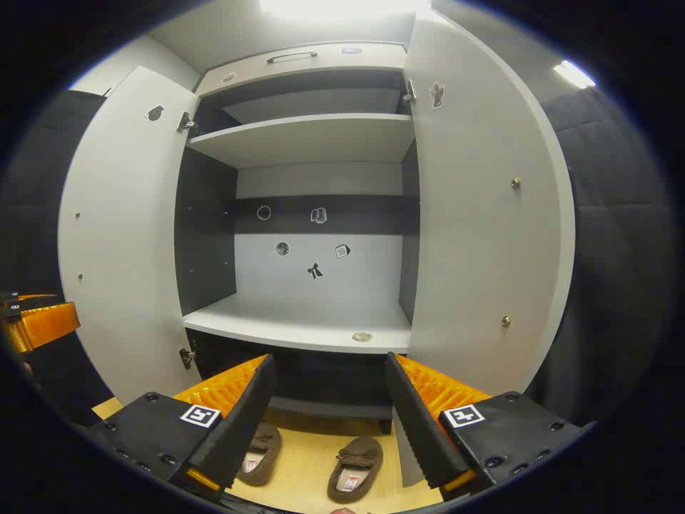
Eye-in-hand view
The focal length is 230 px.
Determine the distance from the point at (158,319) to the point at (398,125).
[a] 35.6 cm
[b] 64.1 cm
b

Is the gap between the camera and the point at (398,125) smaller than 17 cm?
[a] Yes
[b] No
b

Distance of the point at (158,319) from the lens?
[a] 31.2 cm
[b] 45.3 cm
a

